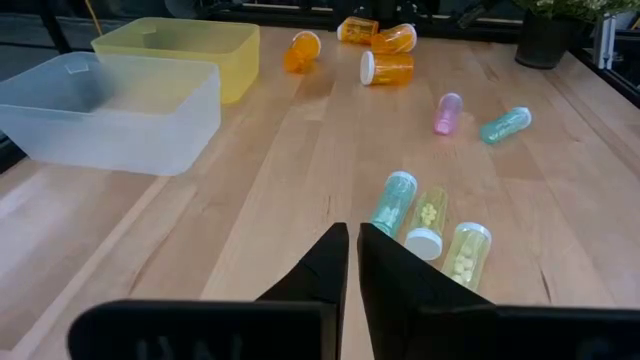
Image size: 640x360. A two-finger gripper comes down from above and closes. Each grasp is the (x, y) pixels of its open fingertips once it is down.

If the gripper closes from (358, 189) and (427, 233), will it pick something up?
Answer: No

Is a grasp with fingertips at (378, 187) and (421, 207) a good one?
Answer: Yes

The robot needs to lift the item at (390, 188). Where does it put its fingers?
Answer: [[372, 199], [415, 214]]

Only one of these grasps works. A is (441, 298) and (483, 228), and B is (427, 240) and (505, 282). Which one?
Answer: A

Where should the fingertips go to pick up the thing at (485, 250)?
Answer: [[455, 308], [464, 220]]

